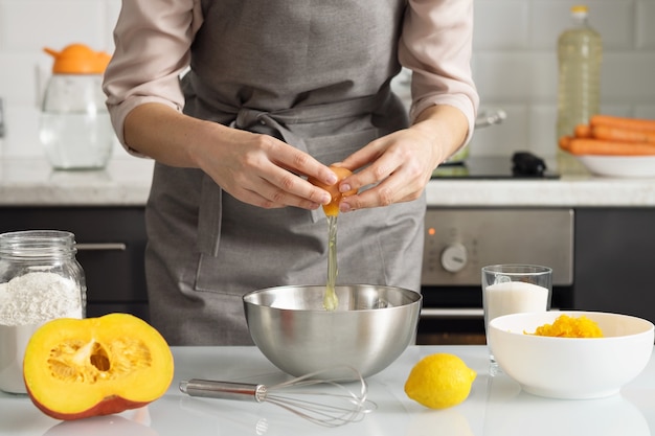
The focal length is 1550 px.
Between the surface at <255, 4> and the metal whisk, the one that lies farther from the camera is the surface at <255, 4>.
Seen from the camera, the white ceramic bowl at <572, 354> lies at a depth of 1.61 m.
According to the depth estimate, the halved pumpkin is 1.60 m from the camera.
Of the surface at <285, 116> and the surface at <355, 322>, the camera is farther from the surface at <285, 116>.
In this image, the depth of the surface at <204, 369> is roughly 1.79 m.
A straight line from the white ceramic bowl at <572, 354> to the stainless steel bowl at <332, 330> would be 0.26 m long.
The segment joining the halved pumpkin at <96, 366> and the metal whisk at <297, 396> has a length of 0.22 m.
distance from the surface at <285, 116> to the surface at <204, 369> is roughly 0.58 m
